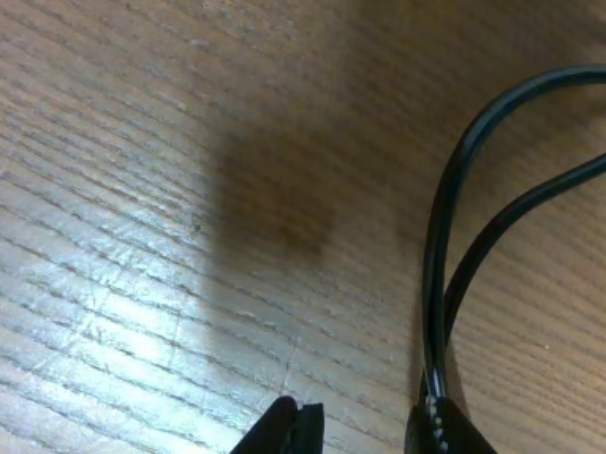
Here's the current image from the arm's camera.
In camera coordinates, the point at (x=21, y=141) has a depth of 12.2 centimetres.
Straight-line distance, the point at (x=489, y=67) to the point at (x=388, y=160): 3.5 centimetres.
The depth of the point at (x=388, y=160) is 12.8 centimetres.
The z-distance from the camera to the point at (x=203, y=332) is 13.2 centimetres.
